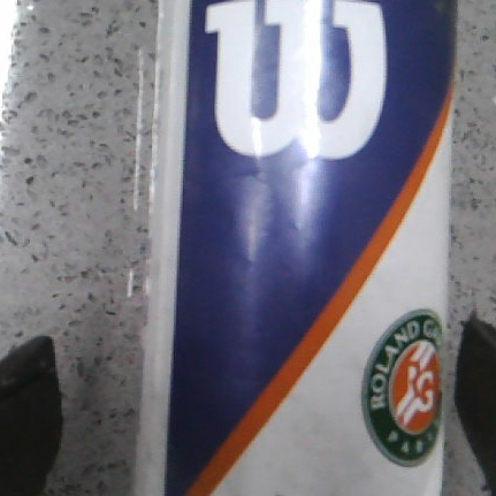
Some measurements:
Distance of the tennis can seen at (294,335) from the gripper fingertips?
approx 23 millimetres
